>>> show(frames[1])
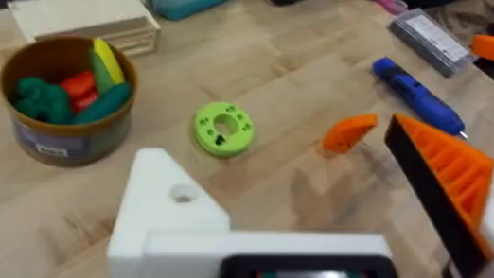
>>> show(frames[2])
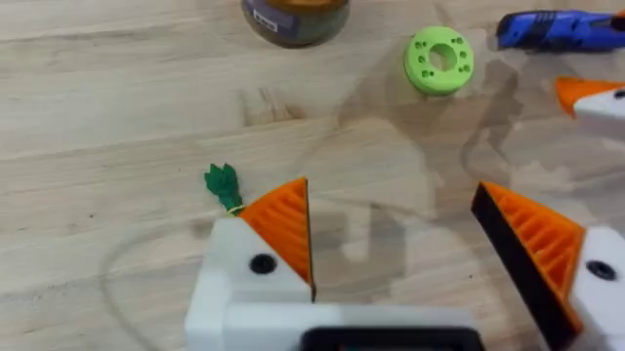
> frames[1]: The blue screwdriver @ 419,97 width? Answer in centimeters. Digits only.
4.7
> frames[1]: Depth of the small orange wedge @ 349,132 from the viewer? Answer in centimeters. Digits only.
51.4
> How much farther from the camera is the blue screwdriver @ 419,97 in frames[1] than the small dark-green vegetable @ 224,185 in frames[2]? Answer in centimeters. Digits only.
26.9
